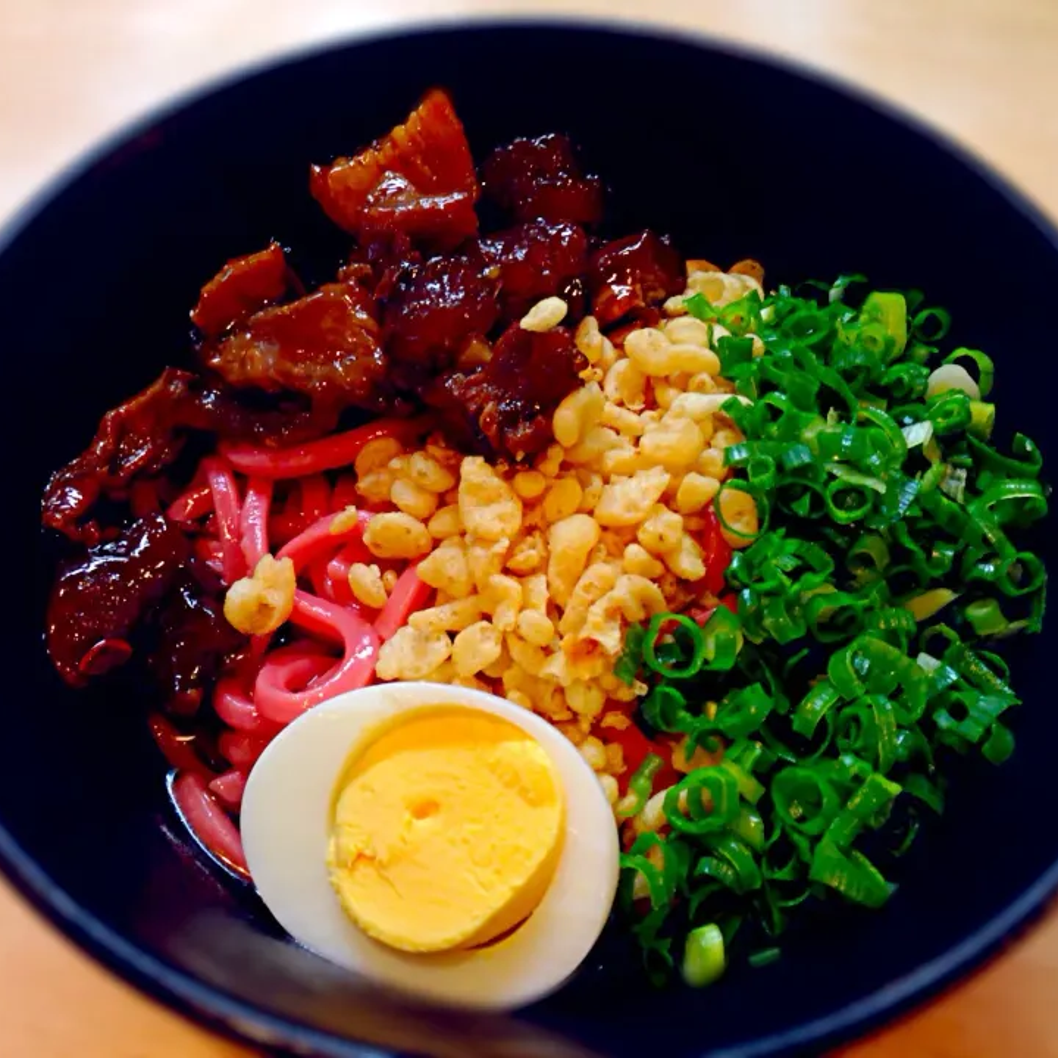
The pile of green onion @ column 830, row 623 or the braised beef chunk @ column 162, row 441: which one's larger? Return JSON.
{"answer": "pile of green onion"}
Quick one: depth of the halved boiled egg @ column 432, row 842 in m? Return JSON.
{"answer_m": 0.194}
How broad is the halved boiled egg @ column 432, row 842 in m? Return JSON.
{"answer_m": 0.039}
